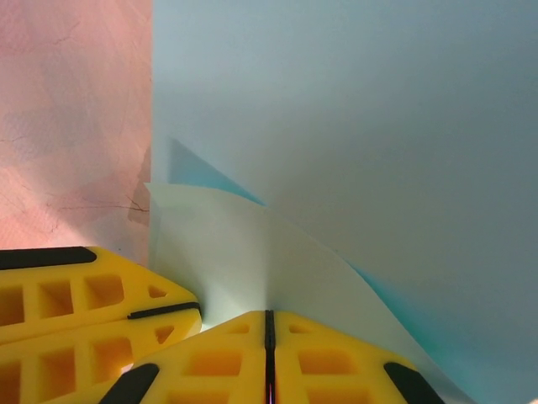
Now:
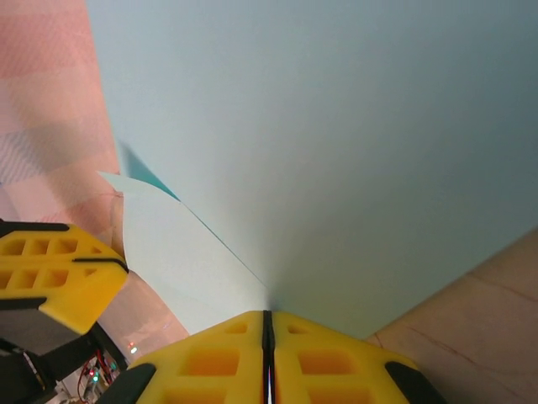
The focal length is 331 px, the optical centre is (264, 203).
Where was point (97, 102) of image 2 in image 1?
[138, 79]
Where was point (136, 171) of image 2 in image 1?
[195, 176]
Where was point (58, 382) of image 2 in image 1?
out of view
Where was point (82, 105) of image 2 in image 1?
[103, 85]
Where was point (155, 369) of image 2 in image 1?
on the gripper
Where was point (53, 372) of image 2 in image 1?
out of view
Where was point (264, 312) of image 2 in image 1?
on the gripper
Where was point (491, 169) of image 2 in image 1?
out of view
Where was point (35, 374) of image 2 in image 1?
out of view
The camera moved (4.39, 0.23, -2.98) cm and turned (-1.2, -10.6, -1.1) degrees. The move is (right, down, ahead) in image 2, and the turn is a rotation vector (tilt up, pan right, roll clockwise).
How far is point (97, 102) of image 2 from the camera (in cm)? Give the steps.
Match in image 1: (138, 79)
Lens distortion: small
Corrected for the turn = (138, 79) rotated by (1.2, 10.6, 1.1) degrees = (206, 76)
Parallax in x = 206 - 97 = 109 px
Pixels from centre = 206 - 264 = -58 px
Depth = (focal length * move right - pixels from centre * move ahead) / parallax = (331 * 4.39 - (-58) * (-2.98)) / 109 = (1453.09 - 172.84) / 109 = 1280.25 / 109 = 11.7 cm
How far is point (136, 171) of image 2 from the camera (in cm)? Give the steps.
Match in image 1: (195, 176)
Lens distortion: small
Corrected for the turn = (195, 176) rotated by (1.2, 10.6, 1.1) degrees = (258, 169)
Parallax in x = 258 - 136 = 122 px
Pixels from centre = 258 - 264 = -6 px
Depth = (focal length * move right - pixels from centre * move ahead) / parallax = (331 * 4.39 - (-6) * (-2.98)) / 122 = (1453.09 - 17.88) / 122 = 1435.21 / 122 = 11.8 cm
